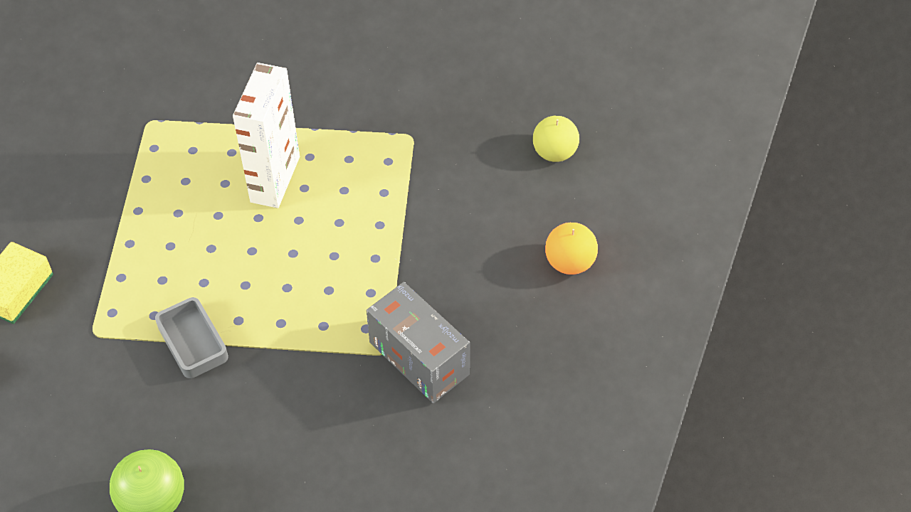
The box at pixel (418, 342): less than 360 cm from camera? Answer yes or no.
yes

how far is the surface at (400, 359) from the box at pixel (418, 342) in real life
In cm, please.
about 5 cm

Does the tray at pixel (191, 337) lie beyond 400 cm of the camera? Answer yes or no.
no

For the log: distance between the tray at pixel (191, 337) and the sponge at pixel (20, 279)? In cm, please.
about 23 cm

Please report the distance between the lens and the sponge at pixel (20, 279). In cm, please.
about 179 cm

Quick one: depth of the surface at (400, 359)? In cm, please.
about 173 cm

